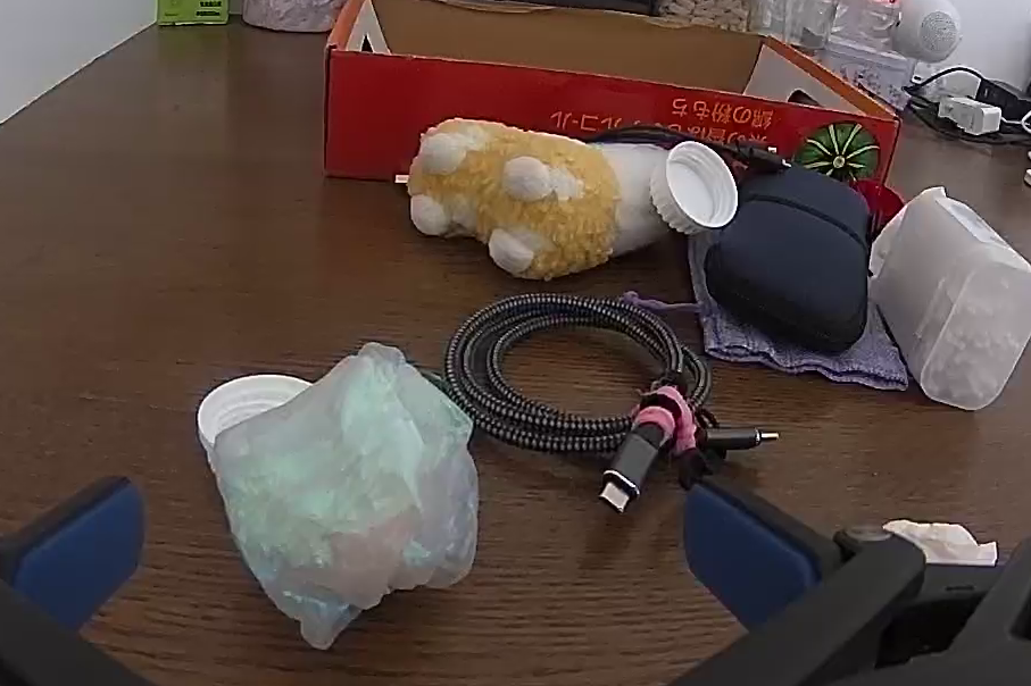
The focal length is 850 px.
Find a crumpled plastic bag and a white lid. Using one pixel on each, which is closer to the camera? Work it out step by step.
Crumpled plastic bag: at (348, 496), depth ~ 17.6 cm
White lid: at (700, 184), depth ~ 36.8 cm
Comparison: 17.6 < 36.8
Answer: crumpled plastic bag
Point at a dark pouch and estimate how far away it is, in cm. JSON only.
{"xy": [797, 252], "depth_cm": 33.2}
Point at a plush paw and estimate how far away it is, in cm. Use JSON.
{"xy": [529, 177], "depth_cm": 34.2}
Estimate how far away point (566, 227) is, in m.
0.34
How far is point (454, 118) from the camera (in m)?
0.40
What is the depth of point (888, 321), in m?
0.34
